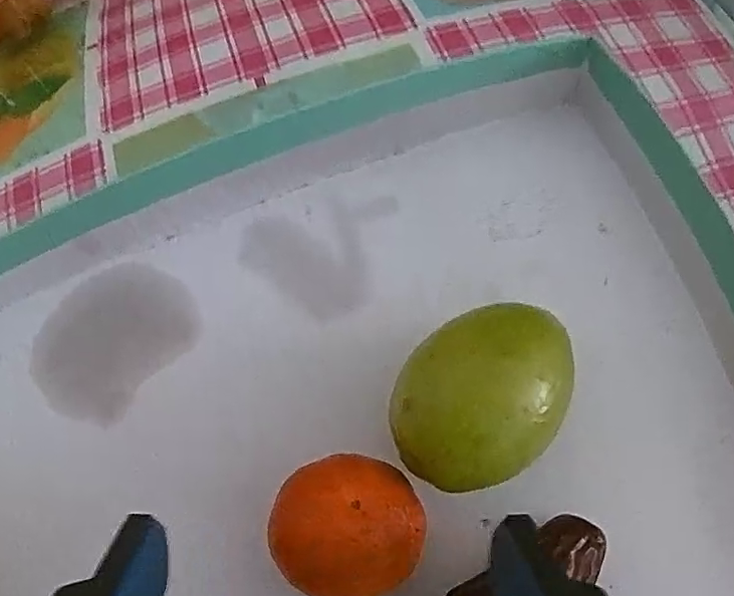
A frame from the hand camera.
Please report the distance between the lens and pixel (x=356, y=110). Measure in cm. It's about 18 cm away.
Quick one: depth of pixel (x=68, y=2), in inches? Roughly 10 in from the viewpoint.
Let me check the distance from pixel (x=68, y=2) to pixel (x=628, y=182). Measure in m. 0.26 m or so.
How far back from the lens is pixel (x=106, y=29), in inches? It's 10 in away.
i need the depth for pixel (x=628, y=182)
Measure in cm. I'd estimate 19 cm.
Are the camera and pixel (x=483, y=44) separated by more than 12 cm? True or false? True
